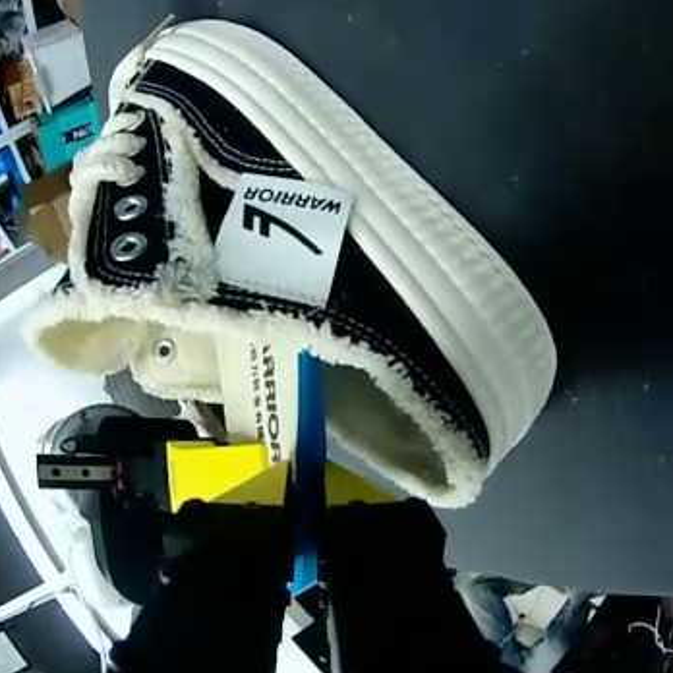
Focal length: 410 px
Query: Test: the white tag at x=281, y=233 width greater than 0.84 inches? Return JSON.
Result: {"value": true}
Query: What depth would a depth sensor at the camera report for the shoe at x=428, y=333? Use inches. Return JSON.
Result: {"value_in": 4.1}
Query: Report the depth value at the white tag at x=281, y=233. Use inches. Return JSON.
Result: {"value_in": 4.3}
